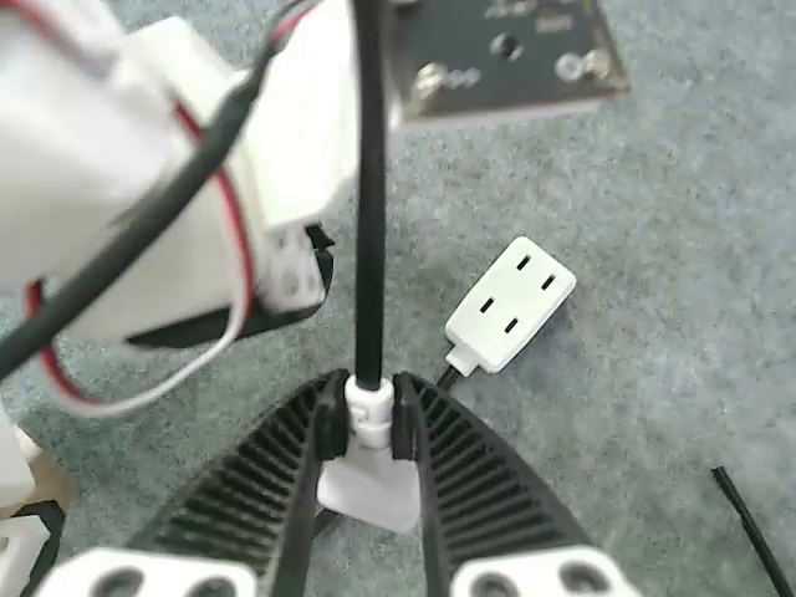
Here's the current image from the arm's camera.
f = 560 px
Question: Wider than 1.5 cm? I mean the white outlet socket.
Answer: yes

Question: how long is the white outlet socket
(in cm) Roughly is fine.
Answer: ~6 cm

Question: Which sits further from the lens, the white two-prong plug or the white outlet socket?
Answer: the white outlet socket

